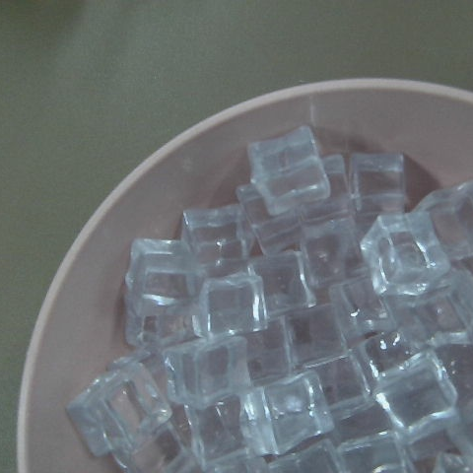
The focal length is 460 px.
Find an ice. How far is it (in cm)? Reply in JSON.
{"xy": [290, 177], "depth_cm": 16.2}
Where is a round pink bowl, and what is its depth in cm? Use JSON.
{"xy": [456, 135], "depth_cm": 14.8}
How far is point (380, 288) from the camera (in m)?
0.16
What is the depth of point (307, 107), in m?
0.15
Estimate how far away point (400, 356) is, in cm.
16.2
